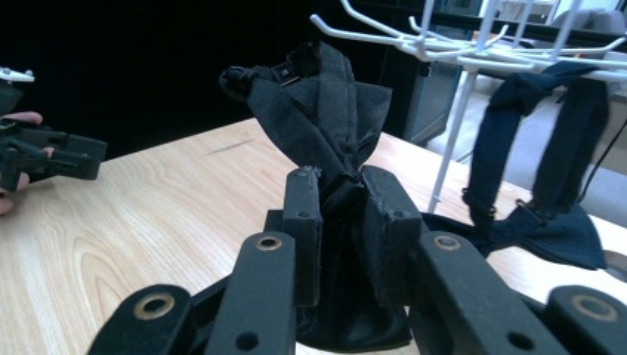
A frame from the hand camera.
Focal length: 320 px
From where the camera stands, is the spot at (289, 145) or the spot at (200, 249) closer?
spot at (289, 145)
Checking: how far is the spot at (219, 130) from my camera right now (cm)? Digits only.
55.2
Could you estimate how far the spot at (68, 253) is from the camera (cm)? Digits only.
30.6
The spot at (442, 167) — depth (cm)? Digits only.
24.5
